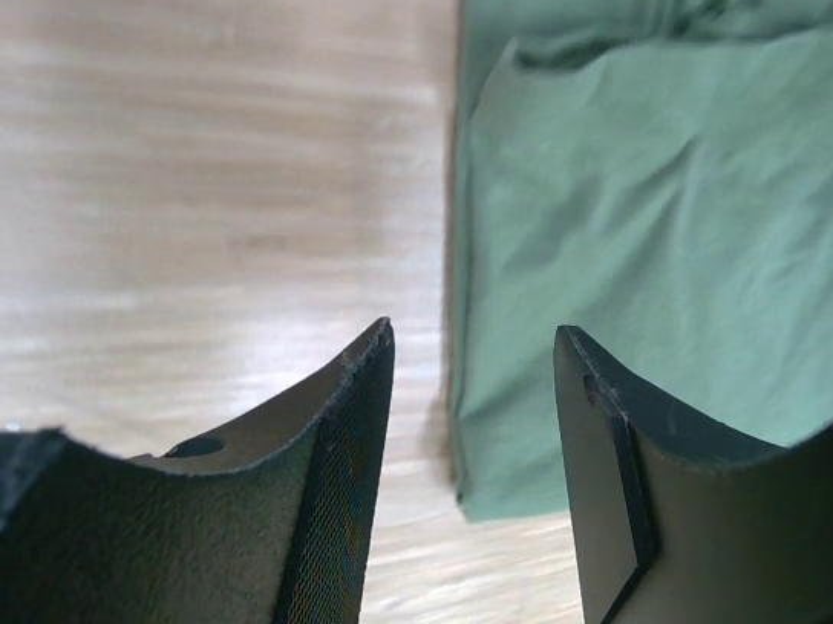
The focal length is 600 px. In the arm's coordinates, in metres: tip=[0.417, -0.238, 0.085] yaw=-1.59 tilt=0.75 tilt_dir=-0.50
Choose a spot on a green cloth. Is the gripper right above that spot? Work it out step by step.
Green cloth: pixel (682, 74)
Where the gripper would land: (404, 272)
Gap right in the image ≈ 0.111 m
Gap up in the image ≈ 0.069 m
Image right, in the arm's axes = (cos(yaw), sin(yaw)) = (cos(-1.59), sin(-1.59)) = (-0.019, -1.000)
Image up, in the arm's axes = (-sin(yaw), cos(yaw)) = (1.000, -0.019)
Move = gap right * image right + gap up * image up = 0.111 * (-0.019, -1.000) + 0.069 * (1.000, -0.019) = (0.067, -0.112) m
Target = tip + move = (0.417, -0.238) + (0.067, -0.112) = (0.484, -0.350) m
Length of the move = sqrt(0.067^2 + (-0.112)^2) = 0.131 m
Lined up (within 0.02 m)? 0.131 >= 0.02, so no
